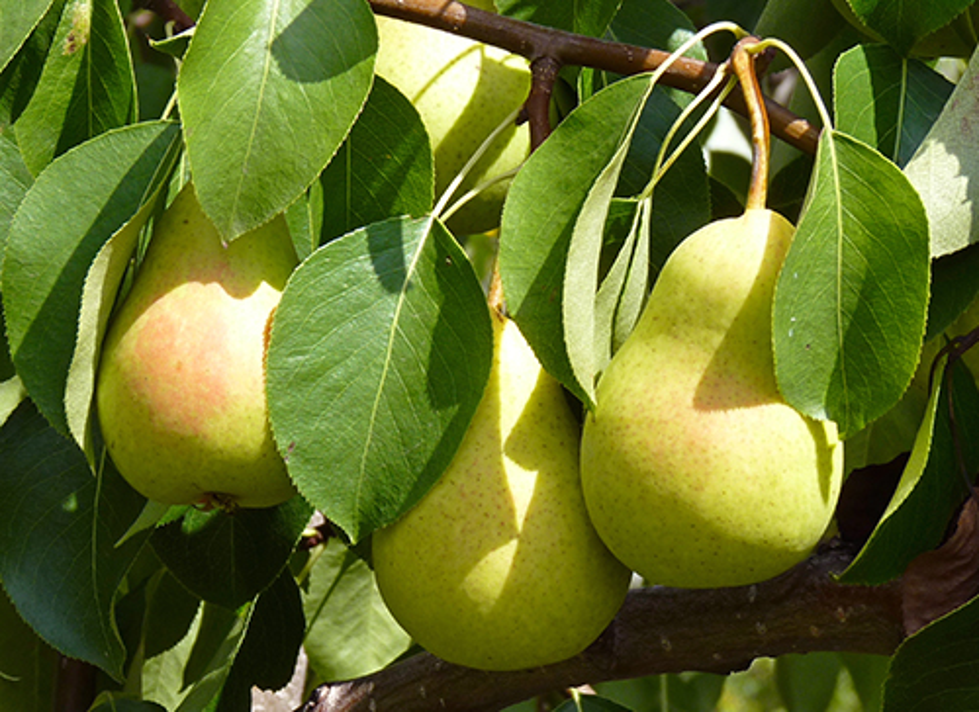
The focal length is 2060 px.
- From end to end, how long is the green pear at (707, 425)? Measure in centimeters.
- approximately 9.4 cm
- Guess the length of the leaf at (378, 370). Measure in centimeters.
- approximately 8.2 cm
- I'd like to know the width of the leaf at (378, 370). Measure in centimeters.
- approximately 5.6 cm
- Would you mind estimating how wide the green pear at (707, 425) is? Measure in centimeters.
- approximately 6.3 cm
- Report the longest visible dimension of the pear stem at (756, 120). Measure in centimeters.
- approximately 4.6 cm
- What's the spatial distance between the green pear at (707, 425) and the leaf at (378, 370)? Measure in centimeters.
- approximately 8.7 cm
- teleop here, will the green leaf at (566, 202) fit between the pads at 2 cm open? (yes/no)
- no
